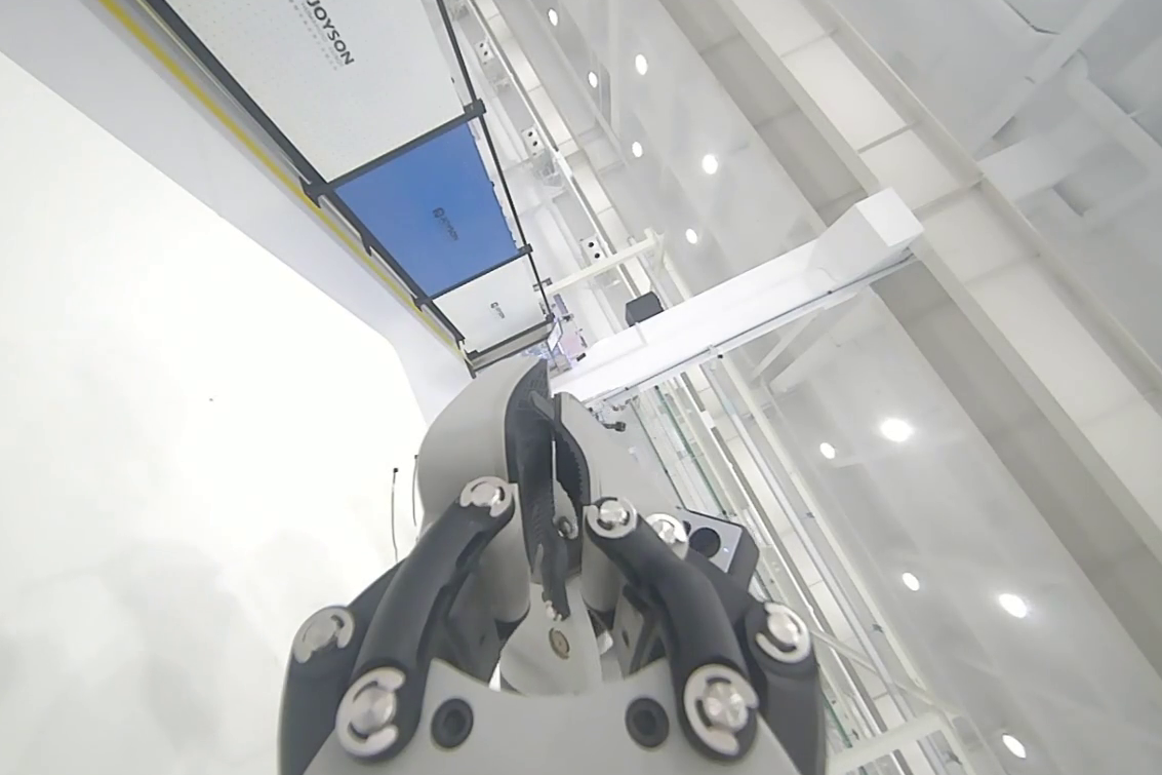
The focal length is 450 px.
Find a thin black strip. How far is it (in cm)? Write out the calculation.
Location: (473, 109)
Opposite edges: (308, 194), (483, 107)
Apparent size = √((483 − 308)² + (194 − 107)²) = 195 px
True size ≈ 83.8 cm
Depth = focal length × true size ÷ apparent size = 450 × 83.8 ÷ 195 = 193.4 cm
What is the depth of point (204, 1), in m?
1.39
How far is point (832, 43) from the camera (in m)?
3.01
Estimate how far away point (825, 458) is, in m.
4.15
